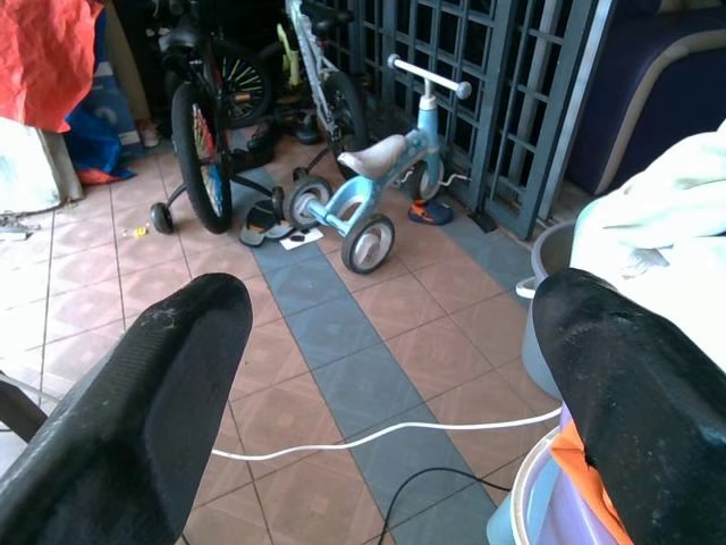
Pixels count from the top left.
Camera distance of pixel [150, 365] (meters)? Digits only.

0.063

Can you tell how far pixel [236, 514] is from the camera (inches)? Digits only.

31.9

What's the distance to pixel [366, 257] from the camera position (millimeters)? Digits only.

1176

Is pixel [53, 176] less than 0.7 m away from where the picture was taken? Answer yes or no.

No.

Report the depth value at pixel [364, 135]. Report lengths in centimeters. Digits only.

136.1

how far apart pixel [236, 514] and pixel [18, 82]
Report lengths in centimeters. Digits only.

132.9

